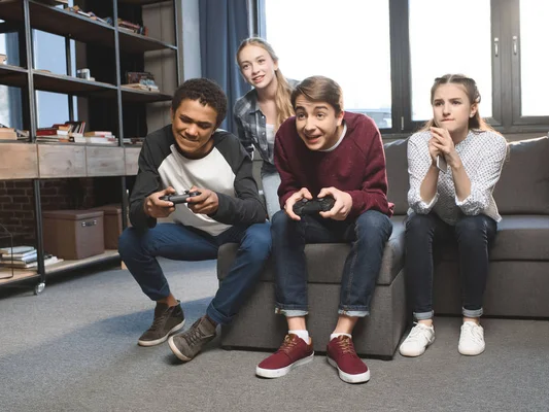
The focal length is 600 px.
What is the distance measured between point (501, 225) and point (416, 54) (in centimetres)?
198

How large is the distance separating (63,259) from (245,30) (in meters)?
1.93

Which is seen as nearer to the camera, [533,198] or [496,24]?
[533,198]

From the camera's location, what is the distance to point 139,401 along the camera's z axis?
1.51 m

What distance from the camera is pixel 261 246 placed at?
5.91 feet

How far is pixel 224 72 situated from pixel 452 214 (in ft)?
8.07

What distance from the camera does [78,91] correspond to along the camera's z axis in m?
3.72

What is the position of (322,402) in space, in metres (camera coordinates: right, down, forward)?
(0.12, 0.48, 1.46)

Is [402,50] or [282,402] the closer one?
[282,402]

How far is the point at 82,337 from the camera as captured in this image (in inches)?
84.0

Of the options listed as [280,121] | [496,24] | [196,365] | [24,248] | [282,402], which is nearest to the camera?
[282,402]

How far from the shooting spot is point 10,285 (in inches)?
114

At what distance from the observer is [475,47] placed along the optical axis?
3.74m

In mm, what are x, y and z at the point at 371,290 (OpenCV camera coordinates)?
(277, 243, 1710)

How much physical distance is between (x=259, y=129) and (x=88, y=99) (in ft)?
7.03

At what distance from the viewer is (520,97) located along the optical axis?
3584 millimetres

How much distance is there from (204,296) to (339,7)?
2.37 meters

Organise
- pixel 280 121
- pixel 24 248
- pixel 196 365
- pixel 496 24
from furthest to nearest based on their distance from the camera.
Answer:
1. pixel 496 24
2. pixel 24 248
3. pixel 280 121
4. pixel 196 365

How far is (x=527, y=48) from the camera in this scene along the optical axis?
3611 millimetres

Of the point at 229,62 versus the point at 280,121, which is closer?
the point at 280,121

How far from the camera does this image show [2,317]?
248 cm

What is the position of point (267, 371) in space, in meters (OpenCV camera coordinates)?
(-0.02, 0.45, 1.64)

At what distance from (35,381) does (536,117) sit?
304 centimetres
